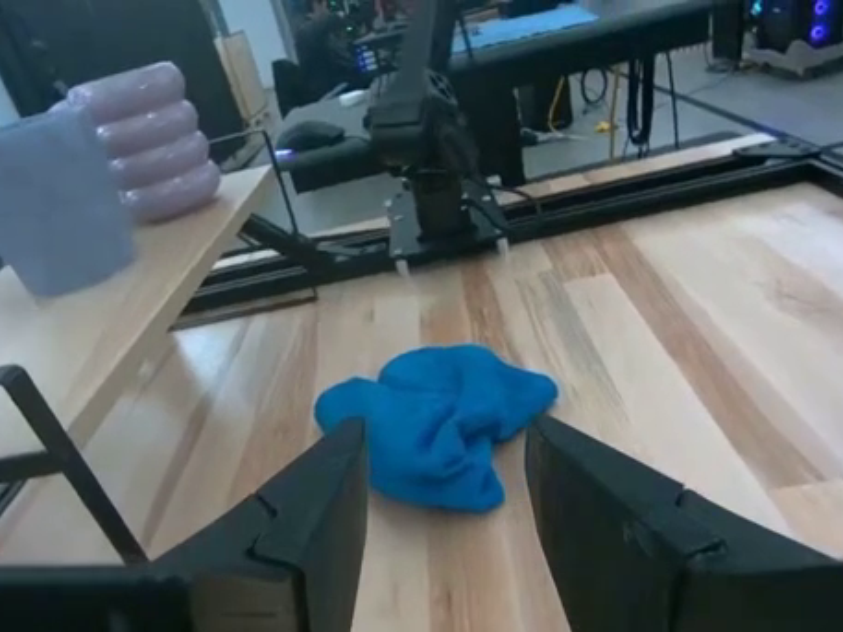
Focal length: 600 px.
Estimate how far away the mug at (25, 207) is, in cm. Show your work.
Real size ≈ 10.0 cm
Endpoints: (1, 127), (52, 295)
Size in pixels = √((52 − 1)² + (295 − 127)²) = 176 px
Depth = focal length × real size / size in pixels = 600 × 10.0 / 176 = 34.1 cm
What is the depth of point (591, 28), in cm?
90.9
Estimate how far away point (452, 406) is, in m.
0.350
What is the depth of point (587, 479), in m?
0.078
